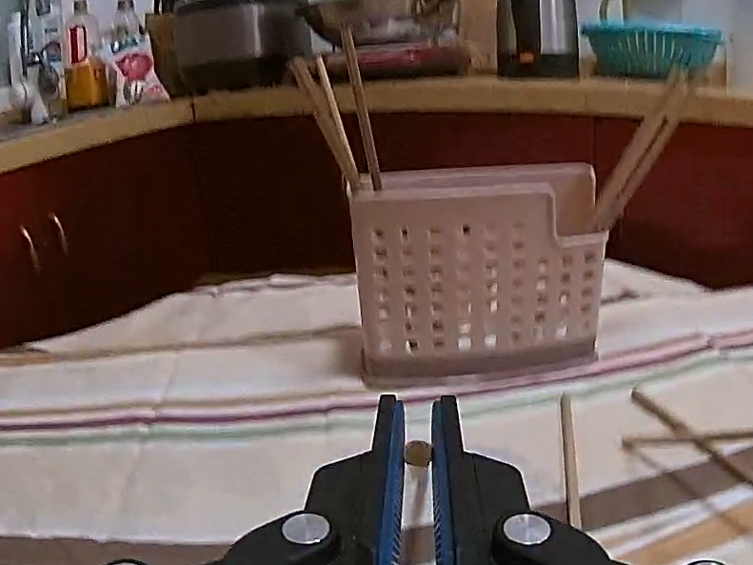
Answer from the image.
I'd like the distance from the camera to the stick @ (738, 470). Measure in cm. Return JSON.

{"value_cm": 31}

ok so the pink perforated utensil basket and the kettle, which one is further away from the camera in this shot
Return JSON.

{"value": "kettle"}

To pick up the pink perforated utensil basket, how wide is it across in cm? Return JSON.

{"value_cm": 18}

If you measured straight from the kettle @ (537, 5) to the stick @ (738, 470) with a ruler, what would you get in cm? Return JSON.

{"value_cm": 80}

